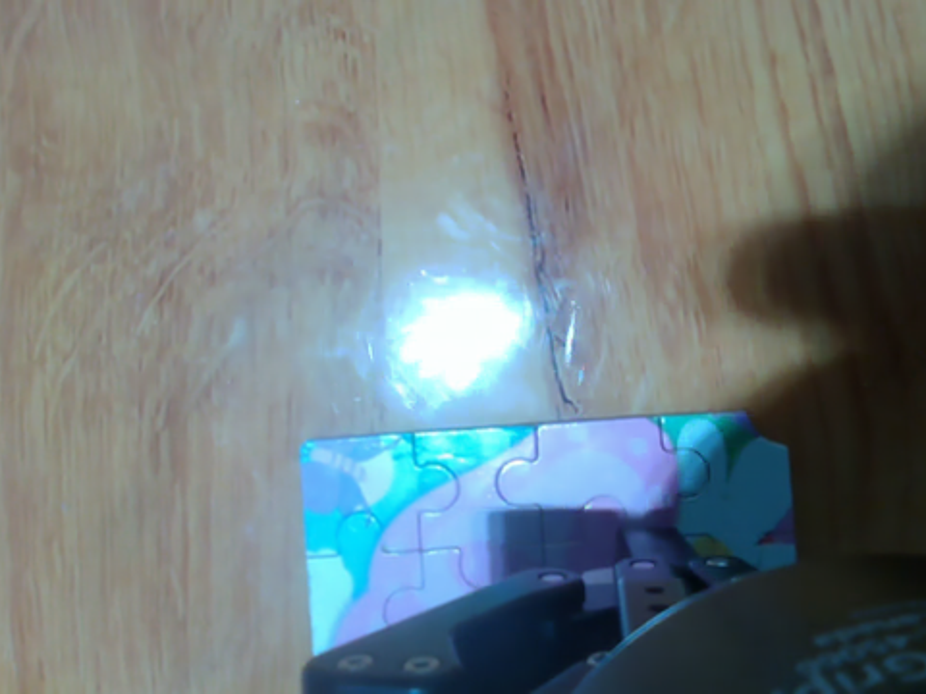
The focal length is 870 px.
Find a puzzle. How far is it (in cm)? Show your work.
Position in the image: (442, 509)
Edges: (307, 547), (791, 509)
Size in the image = sqrt((791 - 307)^2 + (547 - 509)^2) = 485 px
Actual size ≈ 12.1 cm
Distance from the camera = focal length * actual size / size in the image = 870 * 12.1 / 485 = 21.7 cm
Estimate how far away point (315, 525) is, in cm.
22.3
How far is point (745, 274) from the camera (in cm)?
21.2
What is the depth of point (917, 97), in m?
0.207
